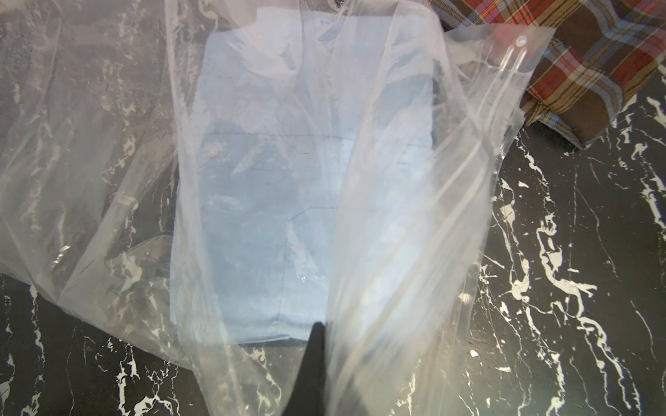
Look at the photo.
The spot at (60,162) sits 12 in from the camera.
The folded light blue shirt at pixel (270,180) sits 9 in from the camera.
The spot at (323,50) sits 9 in from the camera.
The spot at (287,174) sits 9 in from the camera.
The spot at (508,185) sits 10 in from the camera.
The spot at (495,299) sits 10 in from the camera.
